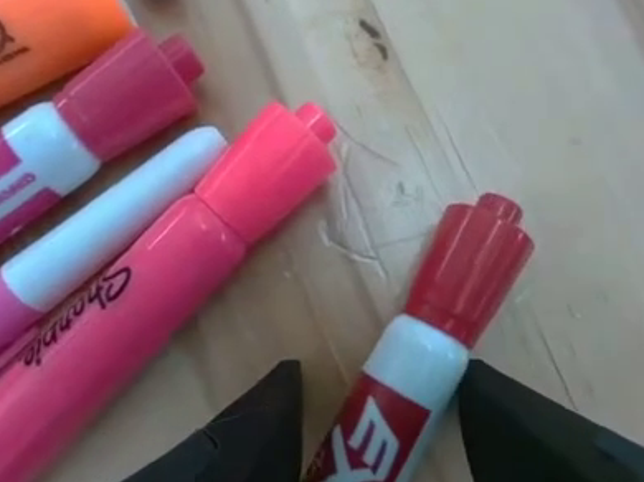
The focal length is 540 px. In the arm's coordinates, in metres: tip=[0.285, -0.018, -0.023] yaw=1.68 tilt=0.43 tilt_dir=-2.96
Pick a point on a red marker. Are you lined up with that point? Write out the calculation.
Red marker: at (413, 383)
Where the gripper would land: (380, 377)
Gap right in the image: about 0.005 m
Gap up in the image: about -0.001 m
Image right, in the arm's axes = (cos(yaw), sin(yaw)) = (cos(1.68), sin(1.68)) = (-0.109, 0.994)
Image up, in the arm's axes = (-sin(yaw), cos(yaw)) = (-0.994, -0.109)
Move = gap right * image right + gap up * image up = 0.005 * (-0.109, 0.994) + (-0.001) * (-0.994, -0.109) = (0.000, 0.005) m
Target = tip + move = (0.285, -0.018) + (0.000, 0.005) = (0.285, -0.013) m
Distance to move = sqrt(0.000^2 + 0.005^2) = 0.005 m
Lined up (within 0.02 m)? 0.005 < 0.02, so yes
